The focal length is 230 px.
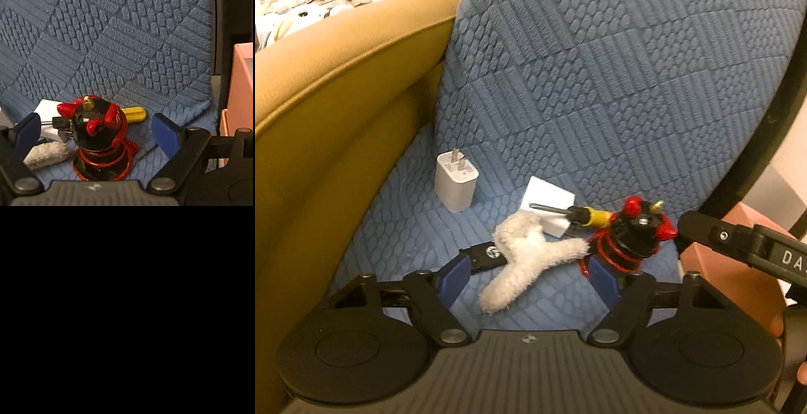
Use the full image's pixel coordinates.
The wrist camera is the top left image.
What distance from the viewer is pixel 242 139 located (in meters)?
0.085

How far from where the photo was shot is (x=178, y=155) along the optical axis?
0.079 metres

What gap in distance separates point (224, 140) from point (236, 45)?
0.372ft

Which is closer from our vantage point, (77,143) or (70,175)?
(77,143)

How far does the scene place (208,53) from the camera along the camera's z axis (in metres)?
0.229

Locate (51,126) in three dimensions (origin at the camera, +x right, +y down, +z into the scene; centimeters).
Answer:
(-9.3, 3.1, 28.0)

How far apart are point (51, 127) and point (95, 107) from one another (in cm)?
9.7

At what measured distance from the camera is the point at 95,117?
8.27 inches

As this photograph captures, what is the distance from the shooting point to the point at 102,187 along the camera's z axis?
0.060 metres

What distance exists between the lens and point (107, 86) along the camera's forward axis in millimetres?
285

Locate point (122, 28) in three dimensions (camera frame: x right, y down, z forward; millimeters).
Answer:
(-3, -77, 230)

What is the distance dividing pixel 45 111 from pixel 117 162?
0.128 metres

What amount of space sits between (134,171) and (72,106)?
0.329 feet

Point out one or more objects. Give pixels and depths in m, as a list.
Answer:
- pink box (245,87): 0.158 m

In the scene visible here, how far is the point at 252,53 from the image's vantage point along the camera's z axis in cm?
17.1

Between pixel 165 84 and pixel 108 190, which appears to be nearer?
pixel 108 190

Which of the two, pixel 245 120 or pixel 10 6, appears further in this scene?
pixel 10 6

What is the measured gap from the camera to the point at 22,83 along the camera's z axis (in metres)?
0.315
